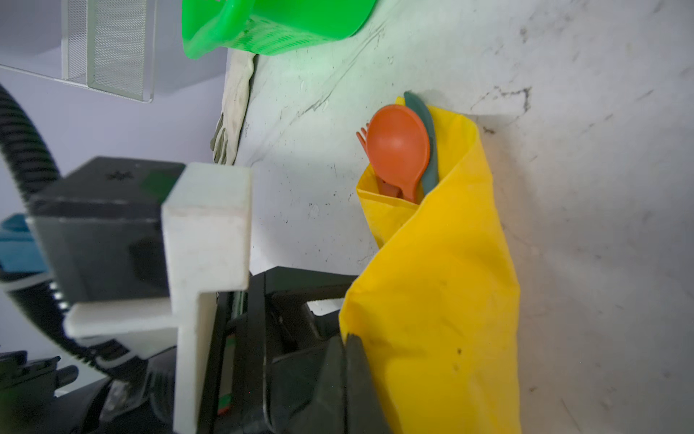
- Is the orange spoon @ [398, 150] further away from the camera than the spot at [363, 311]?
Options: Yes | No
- Yes
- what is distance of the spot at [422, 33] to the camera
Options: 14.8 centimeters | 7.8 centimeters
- 14.8 centimeters
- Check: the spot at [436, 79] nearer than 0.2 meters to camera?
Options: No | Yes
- Yes
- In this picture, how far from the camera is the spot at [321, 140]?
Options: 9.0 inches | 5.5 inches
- 9.0 inches
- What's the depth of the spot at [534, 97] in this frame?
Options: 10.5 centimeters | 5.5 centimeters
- 10.5 centimeters
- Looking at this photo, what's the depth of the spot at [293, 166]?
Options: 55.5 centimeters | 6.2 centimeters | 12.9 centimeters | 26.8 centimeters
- 26.8 centimeters
